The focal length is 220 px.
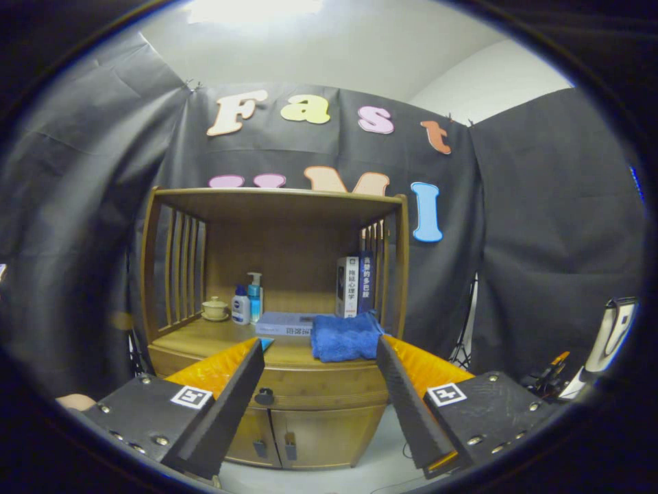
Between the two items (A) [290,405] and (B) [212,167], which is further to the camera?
(B) [212,167]

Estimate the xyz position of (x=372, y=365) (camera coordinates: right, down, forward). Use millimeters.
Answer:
(90, 272, 388)

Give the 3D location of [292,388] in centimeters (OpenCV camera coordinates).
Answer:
(-7.0, 31.6, 35.0)

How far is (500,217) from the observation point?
0.876m

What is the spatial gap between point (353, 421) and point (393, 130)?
1368mm

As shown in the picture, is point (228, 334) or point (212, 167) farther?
point (212, 167)

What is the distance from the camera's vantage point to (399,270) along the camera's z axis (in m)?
0.436

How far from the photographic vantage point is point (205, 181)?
0.836 metres

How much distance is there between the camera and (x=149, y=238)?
0.378 meters

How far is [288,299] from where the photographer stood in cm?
73.3

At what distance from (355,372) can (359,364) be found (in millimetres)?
23

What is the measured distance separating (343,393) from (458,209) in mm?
1005

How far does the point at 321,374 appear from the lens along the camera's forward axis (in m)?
0.362

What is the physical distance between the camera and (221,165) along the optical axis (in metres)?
0.856

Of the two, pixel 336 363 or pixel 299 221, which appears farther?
pixel 299 221

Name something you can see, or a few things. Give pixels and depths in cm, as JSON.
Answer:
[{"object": "blue pump bottle", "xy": [255, 295], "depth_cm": 64.8}, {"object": "dark knob", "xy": [264, 396], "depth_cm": 32.3}, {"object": "small cup", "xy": [215, 309], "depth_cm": 59.9}, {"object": "wide drawer", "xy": [325, 392], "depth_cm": 35.8}, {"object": "folded blue towel", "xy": [345, 336], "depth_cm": 41.9}, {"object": "wooden cabinet", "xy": [277, 206], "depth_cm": 52.7}]

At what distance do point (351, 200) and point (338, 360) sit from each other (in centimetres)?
37.2

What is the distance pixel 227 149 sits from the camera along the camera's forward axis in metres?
0.870
